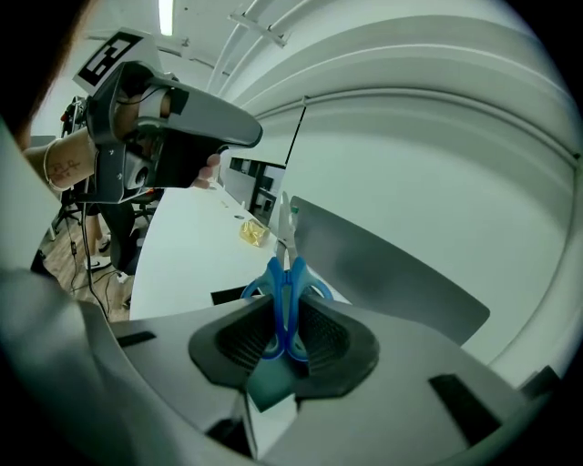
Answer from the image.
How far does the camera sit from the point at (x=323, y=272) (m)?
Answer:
about 0.53 meters
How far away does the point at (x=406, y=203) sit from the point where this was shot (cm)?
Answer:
about 51 centimeters
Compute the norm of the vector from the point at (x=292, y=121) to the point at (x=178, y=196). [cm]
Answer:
about 115 centimeters
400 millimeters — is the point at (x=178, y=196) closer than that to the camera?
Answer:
no
